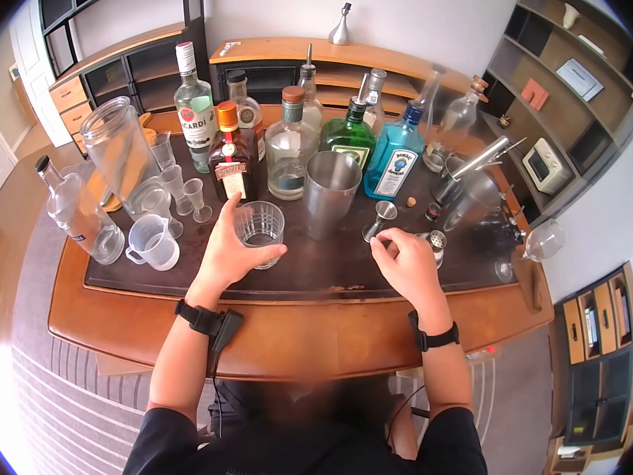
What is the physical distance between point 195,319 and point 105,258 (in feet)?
1.01

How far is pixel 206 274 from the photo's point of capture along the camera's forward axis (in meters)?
0.31

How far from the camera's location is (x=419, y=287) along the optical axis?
30.9cm

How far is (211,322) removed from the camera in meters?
0.32

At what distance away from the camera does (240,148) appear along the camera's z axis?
38.5 centimetres

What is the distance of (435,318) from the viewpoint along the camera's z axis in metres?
0.30

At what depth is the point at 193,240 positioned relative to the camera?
44.2cm

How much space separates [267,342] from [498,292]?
53.8 cm

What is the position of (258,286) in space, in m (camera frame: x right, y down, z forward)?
(-0.110, 0.092, 0.454)

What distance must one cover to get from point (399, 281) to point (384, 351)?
0.463 feet

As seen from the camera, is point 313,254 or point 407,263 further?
point 313,254

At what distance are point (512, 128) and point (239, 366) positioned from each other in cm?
244.4

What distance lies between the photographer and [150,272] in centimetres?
39.8

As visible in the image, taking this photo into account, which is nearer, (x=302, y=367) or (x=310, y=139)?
(x=302, y=367)

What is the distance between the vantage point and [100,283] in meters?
0.36

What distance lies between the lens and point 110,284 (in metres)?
0.36

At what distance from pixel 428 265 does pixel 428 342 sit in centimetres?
11.4

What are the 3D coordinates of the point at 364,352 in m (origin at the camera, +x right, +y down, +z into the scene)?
(0.080, 0.190, 0.369)

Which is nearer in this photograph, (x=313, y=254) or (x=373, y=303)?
(x=373, y=303)

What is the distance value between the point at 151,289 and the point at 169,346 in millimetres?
152

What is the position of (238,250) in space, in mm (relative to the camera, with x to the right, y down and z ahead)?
(-107, 18, 327)
